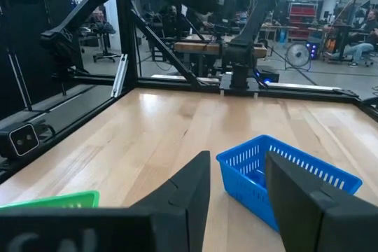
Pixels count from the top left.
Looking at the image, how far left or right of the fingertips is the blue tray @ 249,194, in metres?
Right by 0.035 metres.
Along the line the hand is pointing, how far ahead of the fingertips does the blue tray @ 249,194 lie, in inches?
5.2 inches.
